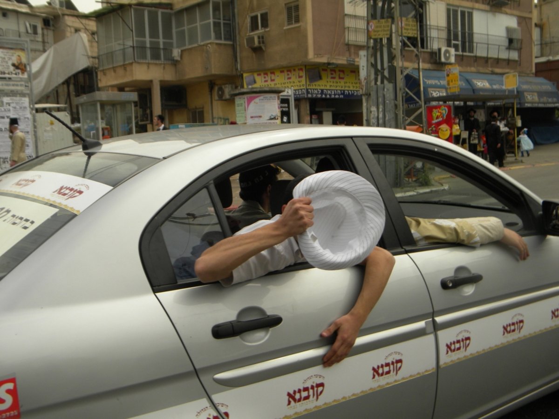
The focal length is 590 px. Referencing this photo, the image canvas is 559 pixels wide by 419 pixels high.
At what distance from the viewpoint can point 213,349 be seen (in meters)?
1.69

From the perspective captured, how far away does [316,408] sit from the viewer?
6.17 ft

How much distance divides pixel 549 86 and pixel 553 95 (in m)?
0.67

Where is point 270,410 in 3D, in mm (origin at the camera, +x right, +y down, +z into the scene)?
(-27, 603, 1772)

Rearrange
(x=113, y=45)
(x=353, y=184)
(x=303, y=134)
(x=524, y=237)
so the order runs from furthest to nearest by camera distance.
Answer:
(x=113, y=45)
(x=524, y=237)
(x=303, y=134)
(x=353, y=184)

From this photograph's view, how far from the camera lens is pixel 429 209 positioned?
11.2 ft

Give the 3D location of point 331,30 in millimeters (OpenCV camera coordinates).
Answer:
(2266, -7726, 25625)

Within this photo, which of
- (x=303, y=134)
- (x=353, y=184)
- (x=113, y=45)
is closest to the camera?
(x=353, y=184)

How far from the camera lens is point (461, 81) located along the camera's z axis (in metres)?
29.3

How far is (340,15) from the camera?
84.7 feet

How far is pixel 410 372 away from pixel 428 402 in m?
0.16

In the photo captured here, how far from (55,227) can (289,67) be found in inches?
1007

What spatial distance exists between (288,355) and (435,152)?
1207 millimetres

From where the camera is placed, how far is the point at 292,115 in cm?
1886

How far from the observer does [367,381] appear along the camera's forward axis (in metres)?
2.01

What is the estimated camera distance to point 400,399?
210 centimetres

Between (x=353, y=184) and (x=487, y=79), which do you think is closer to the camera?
(x=353, y=184)

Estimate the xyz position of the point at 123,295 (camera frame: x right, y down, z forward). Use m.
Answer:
(-0.43, 0.24, 1.62)

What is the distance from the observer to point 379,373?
6.70 ft

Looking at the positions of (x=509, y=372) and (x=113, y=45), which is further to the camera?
(x=113, y=45)

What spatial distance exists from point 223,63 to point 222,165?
2728 cm

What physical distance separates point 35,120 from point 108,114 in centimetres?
720
